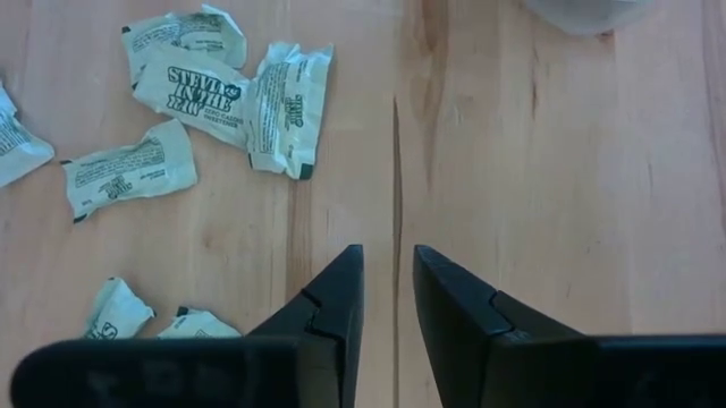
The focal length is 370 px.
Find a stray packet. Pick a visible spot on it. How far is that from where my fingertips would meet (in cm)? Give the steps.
Where the fingertips would meet: pixel (395, 266), depth ≈ 10.9 cm
Stray packet: pixel (148, 169), depth ≈ 15.4 cm
Forward = object depth - fingertip depth = 15.4 - 10.9 = 4.5 cm
Right of the fingertips ≈ -9.9 cm
Down from the fingertips ≈ -3.3 cm
Distance = √(forward² + right² + down²) = √(4.5² + (-9.9)² + (-3.3)²) = 11.4 cm
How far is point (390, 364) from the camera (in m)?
0.142
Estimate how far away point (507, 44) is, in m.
0.149
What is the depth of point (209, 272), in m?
0.153
